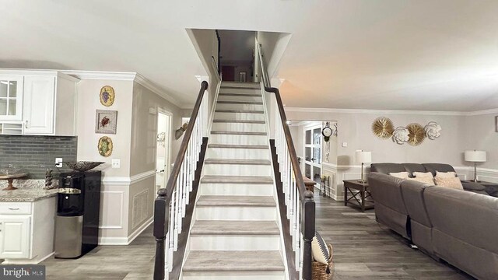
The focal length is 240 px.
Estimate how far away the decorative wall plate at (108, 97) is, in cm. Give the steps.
Edges: (107, 85), (107, 106)
Physical size ≈ 30.2 cm
Apparent size = 106 - 85 = 21 px
Depth = focal length · physical size / apparent size = 240 · 30.2 / 21 = 345.1 cm
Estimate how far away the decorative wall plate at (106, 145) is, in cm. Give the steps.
Edges: (105, 135), (105, 157)
Physical size ≈ 30.0 cm
Apparent size = 157 - 135 = 22 px
Depth = focal length · physical size / apparent size = 240 · 30.0 / 22 = 327.3 cm
